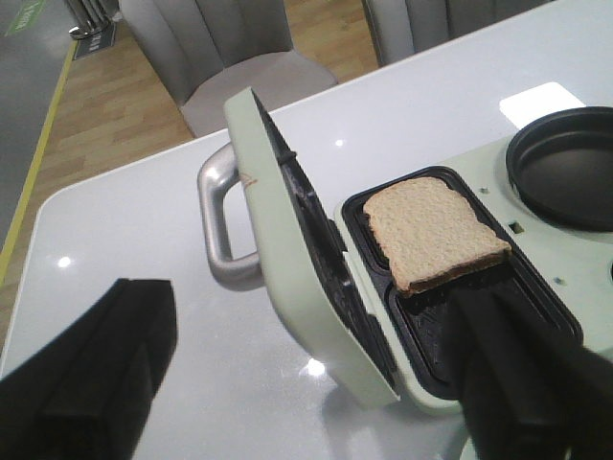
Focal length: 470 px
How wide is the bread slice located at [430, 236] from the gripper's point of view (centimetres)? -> 9.6 centimetres
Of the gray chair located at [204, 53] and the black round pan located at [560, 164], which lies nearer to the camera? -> The black round pan
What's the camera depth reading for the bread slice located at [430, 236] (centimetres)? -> 45.4 centimetres
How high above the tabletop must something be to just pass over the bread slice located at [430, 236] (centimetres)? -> 7.7 centimetres
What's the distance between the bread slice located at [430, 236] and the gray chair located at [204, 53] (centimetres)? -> 130.3 centimetres
